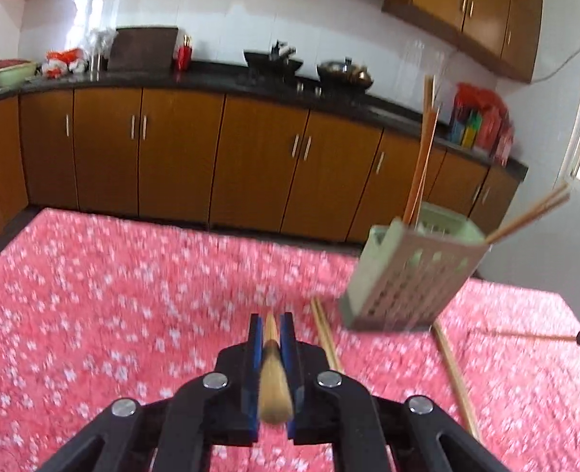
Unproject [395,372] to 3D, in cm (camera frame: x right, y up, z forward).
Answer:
(11.6, -14.6, 28.2)

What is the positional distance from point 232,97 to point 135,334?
116.9 cm

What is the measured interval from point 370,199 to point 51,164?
173.8 cm

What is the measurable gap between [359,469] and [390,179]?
5.163 feet

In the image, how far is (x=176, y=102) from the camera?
1.146m

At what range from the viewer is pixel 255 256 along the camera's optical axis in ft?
1.298

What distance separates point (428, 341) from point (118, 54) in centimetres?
200.1

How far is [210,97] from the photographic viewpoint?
1160mm

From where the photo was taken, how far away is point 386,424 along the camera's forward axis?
2.41 inches

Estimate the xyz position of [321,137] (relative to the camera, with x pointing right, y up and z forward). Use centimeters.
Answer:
(14.8, 46.1, 132.8)

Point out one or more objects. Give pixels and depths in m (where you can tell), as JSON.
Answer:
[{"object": "chopstick", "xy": [273, 377]}, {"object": "perforated holder", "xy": [410, 280], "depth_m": 0.287}]

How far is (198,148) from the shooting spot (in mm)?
1279

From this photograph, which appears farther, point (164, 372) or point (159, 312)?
point (159, 312)

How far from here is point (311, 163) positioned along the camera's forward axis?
1.396 metres

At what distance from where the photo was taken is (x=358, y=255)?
1.682m

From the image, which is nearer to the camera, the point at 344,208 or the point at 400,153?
the point at 400,153

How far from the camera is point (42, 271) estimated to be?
26.0 centimetres

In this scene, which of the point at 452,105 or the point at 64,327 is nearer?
the point at 64,327
